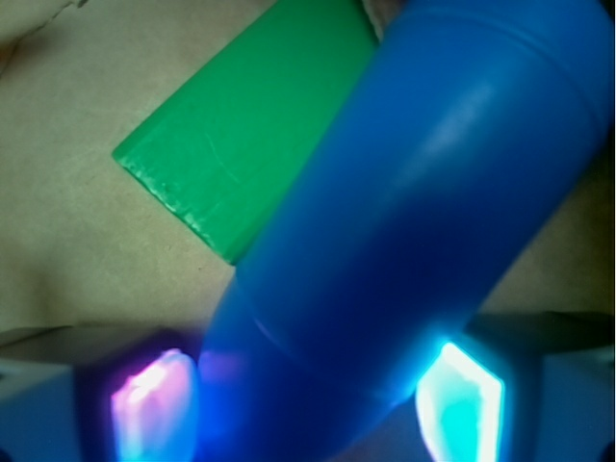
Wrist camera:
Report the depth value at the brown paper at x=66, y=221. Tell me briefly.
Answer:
The brown paper at x=66, y=221 sits about 68 mm away.
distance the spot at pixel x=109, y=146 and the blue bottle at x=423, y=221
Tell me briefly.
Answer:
Somewhere around 67 mm.
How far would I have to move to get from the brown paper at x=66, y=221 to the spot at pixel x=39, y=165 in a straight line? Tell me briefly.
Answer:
About 15 mm, straight-line.
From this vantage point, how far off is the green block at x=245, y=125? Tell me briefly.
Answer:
The green block at x=245, y=125 sits about 58 mm away.
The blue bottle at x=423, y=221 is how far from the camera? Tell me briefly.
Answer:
Roughly 50 mm from the viewpoint.
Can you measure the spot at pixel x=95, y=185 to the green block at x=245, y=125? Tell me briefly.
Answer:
Around 38 mm, point to point.
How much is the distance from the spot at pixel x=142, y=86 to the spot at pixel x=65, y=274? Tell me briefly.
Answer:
About 46 mm.
